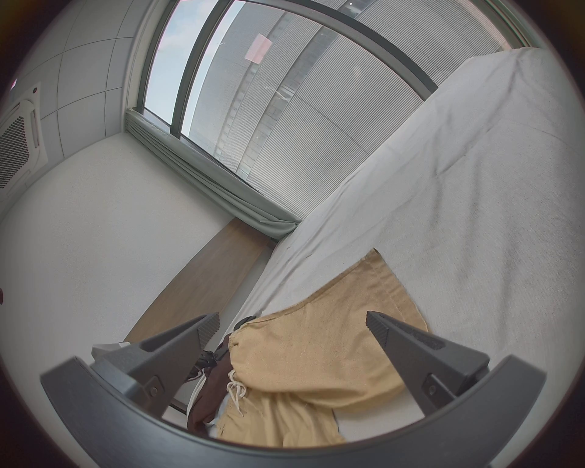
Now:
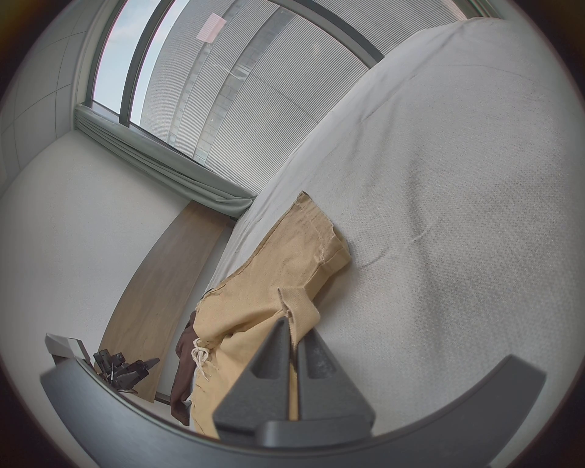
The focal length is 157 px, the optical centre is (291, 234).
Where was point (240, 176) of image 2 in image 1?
[285, 199]
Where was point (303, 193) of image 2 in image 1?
[374, 251]
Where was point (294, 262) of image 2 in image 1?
[373, 343]
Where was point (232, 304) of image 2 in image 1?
[284, 355]
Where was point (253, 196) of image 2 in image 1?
[297, 221]
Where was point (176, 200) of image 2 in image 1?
[220, 215]
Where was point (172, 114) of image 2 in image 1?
[222, 132]
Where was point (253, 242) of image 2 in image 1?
[303, 281]
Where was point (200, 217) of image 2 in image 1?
[241, 235]
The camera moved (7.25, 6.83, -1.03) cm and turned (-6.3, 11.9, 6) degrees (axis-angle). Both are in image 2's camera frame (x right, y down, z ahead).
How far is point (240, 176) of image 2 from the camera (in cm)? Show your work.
In image 1: (285, 199)
Lens distortion: small
Without the rotation = (285, 199) rotated by (6.3, -11.9, -6) degrees = (246, 181)
Shift in x = 246 - 240 = 6 px, too small to triangulate
Depth: about 127.1 cm
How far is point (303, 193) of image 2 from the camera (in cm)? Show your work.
In image 1: (374, 251)
Lens distortion: too large to triangulate
Depth: about 30.4 cm
